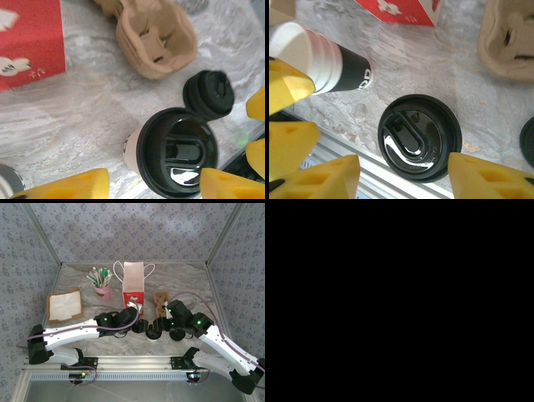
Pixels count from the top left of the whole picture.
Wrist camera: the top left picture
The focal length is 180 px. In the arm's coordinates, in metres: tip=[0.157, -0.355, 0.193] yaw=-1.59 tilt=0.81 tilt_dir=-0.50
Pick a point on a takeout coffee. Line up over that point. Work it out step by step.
Takeout coffee: pixel (178, 158)
Going straight down, the gripper lands at: (98, 164)
Offset right in the image ≈ 0.049 m
Offset up in the image ≈ 0.009 m
Image right, in the arm's axes = (cos(yaw), sin(yaw)) = (cos(-1.59), sin(-1.59)) = (-0.019, -1.000)
Image up, in the arm's axes = (-sin(yaw), cos(yaw)) = (1.000, -0.019)
Move = offset right × image right + offset up × image up = 0.049 × (-0.019, -1.000) + 0.009 × (1.000, -0.019) = (0.008, -0.049) m
New position = tip + move = (0.157, -0.355) + (0.008, -0.049) = (0.165, -0.404) m
Length of the move = √(0.008² + (-0.049)²) = 0.050 m
Already lined up (within 0.02 m)? 0.050 ≥ 0.02, so no
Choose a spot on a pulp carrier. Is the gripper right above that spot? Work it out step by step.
Pulp carrier: pixel (157, 38)
Going straight down, the gripper lands at: (98, 164)
Offset right in the image ≈ 0.073 m
Offset up in the image ≈ 0.192 m
Image right, in the arm's axes = (cos(yaw), sin(yaw)) = (cos(-1.59), sin(-1.59)) = (-0.019, -1.000)
Image up, in the arm's axes = (-sin(yaw), cos(yaw)) = (1.000, -0.019)
Move = offset right × image right + offset up × image up = 0.073 × (-0.019, -1.000) + 0.192 × (1.000, -0.019) = (0.191, -0.077) m
New position = tip + move = (0.157, -0.355) + (0.191, -0.077) = (0.348, -0.432) m
Length of the move = √(0.191² + (-0.077)²) = 0.206 m
Lined up (within 0.02 m)? 0.206 ≥ 0.02, so no
